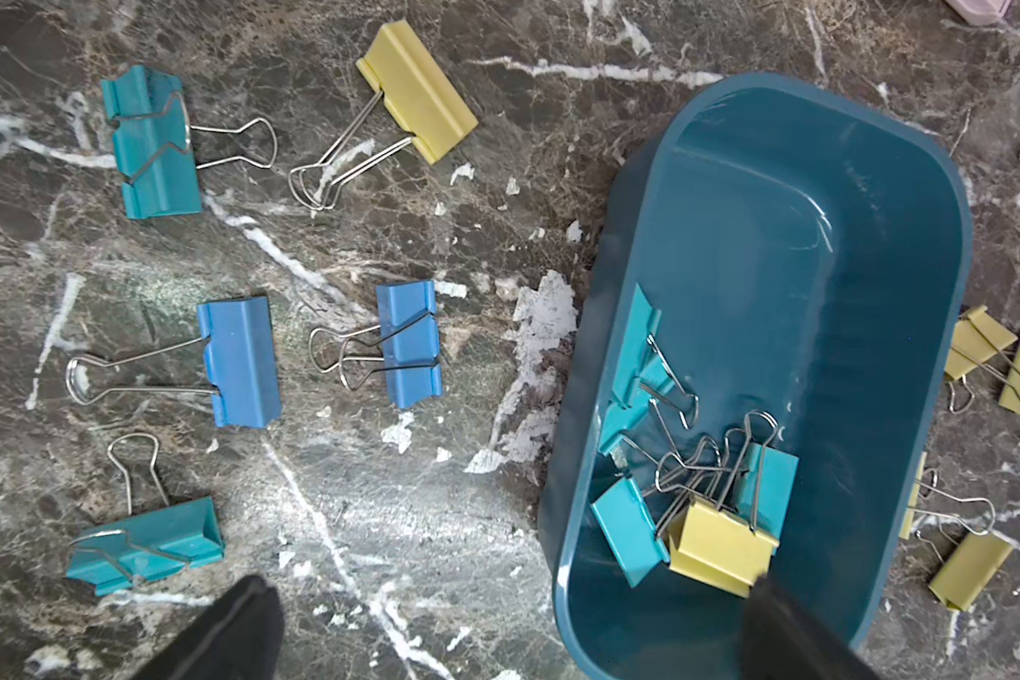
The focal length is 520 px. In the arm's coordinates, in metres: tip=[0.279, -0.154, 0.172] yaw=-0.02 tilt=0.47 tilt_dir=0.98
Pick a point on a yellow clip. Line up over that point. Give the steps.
Yellow clip: pixel (720, 547)
Where the gripper would land: (421, 404)
Gap right in the image ≈ 0.147 m
Gap up in the image ≈ -0.075 m
Image right, in the arm's axes = (cos(yaw), sin(yaw)) = (cos(-0.02), sin(-0.02)) = (1.000, -0.020)
Image up, in the arm's axes = (-sin(yaw), cos(yaw)) = (0.020, 1.000)
Move = gap right · image right + gap up · image up = 0.147 · (1.000, -0.020) + (-0.075) · (0.020, 1.000) = (0.145, -0.078) m
New position = tip + move = (0.279, -0.154) + (0.145, -0.078) = (0.424, -0.232) m
Distance to move = √(0.145² + (-0.078)²) = 0.165 m
Lined up already (within 0.02 m)? 0.165 ≥ 0.02, so no
